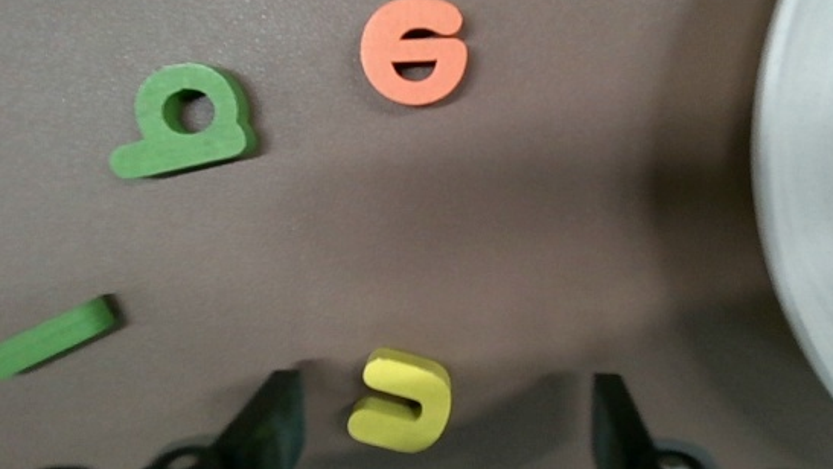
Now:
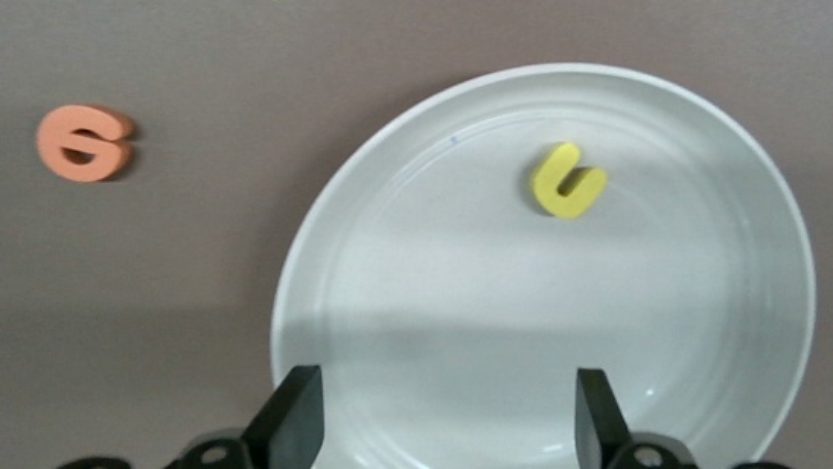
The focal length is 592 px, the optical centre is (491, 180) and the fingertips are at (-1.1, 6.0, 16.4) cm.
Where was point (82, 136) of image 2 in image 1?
[415, 39]
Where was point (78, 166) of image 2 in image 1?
[418, 83]
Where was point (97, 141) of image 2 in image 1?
[435, 41]
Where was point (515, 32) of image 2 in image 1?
out of view
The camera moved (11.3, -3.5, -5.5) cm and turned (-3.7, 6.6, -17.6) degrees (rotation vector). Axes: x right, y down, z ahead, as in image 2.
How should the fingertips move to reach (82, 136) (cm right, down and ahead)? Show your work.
Match in image 1: (415, 39)
Lens distortion: small
Corrected for the turn = (415, 39) rotated by (3.7, -6.6, 17.6) degrees = (398, -32)
Disparity in x = 398 - 82 = 316 px
Pixels from centre = 398 - 491 = -93 px
Depth = (focal length * move right - pixels from centre * move ahead) / disparity = (592 * 11.3 - (-93) * (-5.5)) / 316 = (6689.6 - 511.5) / 316 = 6178.1 / 316 = 19.6 cm
Right of the camera ≈ -13.7 cm
Down from the camera ≈ -1.5 cm
Offset = (right, down, depth) - fingertips = (-13.7, -1.5, 19.6) - (-1.1, 6.0, 16.4) = (-12.6, -7.5, 3.2) cm
Is that point where the fingertips would close? no
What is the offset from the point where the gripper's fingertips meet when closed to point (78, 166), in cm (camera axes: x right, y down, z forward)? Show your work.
Match in image 1: (418, 83)
Lens distortion: small
Corrected for the turn = (418, 83) rotated by (3.7, -6.6, 17.6) degrees = (387, 13)
Disparity in x = 387 - 78 = 309 px
Pixels from centre = 387 - 491 = -104 px
Depth = (focal length * move right - pixels from centre * move ahead) / disparity = (592 * 11.3 - (-104) * (-5.5)) / 309 = (6689.6 - 572) / 309 = 6117.6 / 309 = 19.8 cm
Right of the camera ≈ -14.0 cm
Down from the camera ≈ -0.5 cm
Offset = (right, down, depth) - fingertips = (-14.0, -0.5, 19.8) - (-1.1, 6.0, 16.4) = (-12.9, -6.5, 3.4) cm
Is that point where the fingertips would close? no
